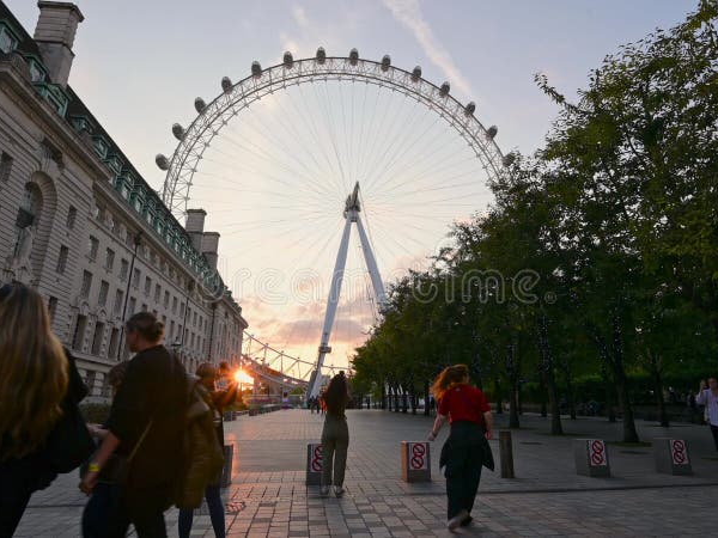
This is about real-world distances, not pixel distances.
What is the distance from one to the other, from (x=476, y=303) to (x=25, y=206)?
31323 mm

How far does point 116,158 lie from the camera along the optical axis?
158ft

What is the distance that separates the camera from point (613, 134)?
17570 millimetres

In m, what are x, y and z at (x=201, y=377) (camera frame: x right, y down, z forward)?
(-2.22, 1.53, 6.97)

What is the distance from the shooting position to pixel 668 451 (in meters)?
12.6

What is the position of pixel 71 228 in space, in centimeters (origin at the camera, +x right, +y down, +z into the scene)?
(-2234, -312, 3872)

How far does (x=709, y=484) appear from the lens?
11.2 meters

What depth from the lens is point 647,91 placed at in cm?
1725

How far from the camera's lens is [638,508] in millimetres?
8678

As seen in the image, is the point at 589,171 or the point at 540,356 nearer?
the point at 589,171

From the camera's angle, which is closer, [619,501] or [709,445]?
[619,501]

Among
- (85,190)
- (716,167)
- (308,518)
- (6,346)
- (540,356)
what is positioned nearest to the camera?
(6,346)

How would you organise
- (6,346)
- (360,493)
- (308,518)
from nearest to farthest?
(6,346)
(308,518)
(360,493)

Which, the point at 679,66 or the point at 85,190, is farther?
the point at 85,190

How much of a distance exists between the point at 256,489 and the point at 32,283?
31.0 metres

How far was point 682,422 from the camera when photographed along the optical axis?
39.7 m

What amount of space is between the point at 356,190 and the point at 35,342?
2734 inches

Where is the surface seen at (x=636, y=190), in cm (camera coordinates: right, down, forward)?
(1035, -293, 1783)

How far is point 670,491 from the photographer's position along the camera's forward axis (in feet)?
33.9

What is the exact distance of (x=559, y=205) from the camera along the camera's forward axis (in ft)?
69.9

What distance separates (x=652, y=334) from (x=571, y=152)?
9109 mm

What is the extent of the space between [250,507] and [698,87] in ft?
54.2

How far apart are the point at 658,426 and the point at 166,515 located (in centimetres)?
3718
